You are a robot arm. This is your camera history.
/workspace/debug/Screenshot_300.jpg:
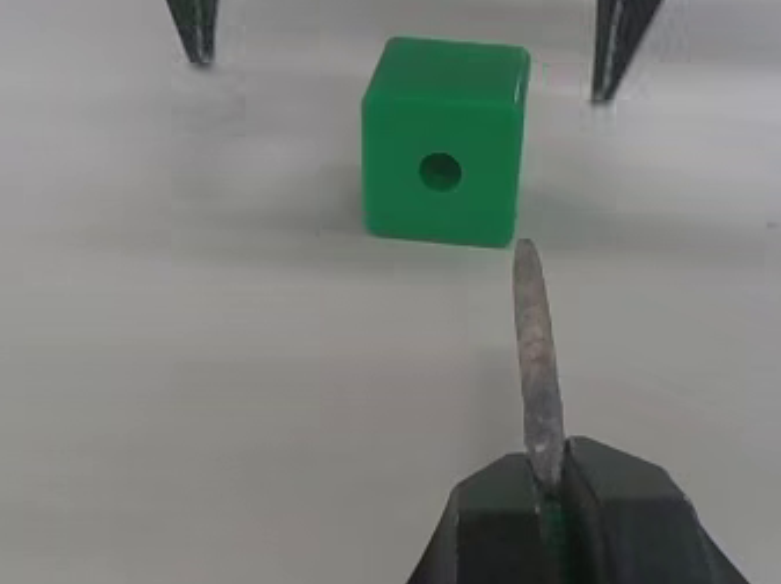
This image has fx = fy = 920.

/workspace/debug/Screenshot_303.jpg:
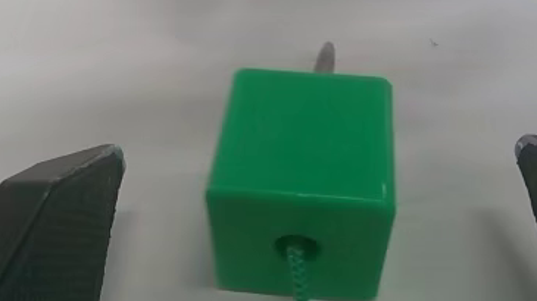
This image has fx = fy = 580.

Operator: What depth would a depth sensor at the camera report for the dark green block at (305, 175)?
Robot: 87 mm.
